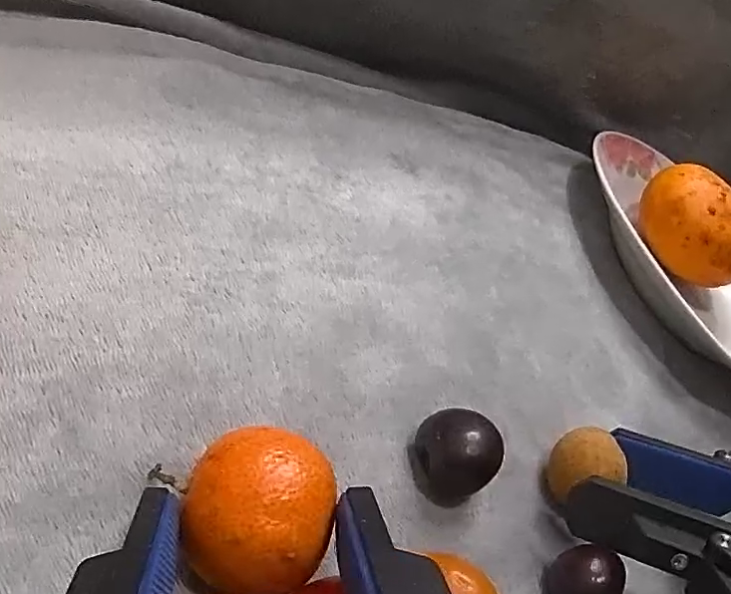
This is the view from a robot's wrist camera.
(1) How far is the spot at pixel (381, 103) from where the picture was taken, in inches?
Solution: 11.3 in
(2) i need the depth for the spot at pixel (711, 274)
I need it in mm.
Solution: 293 mm
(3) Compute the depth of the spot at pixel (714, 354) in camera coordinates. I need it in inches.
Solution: 10.0 in
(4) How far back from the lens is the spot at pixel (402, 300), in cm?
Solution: 20.6 cm
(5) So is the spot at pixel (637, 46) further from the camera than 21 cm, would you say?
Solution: yes
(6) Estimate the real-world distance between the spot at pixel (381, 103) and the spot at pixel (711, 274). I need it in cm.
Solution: 19.5 cm
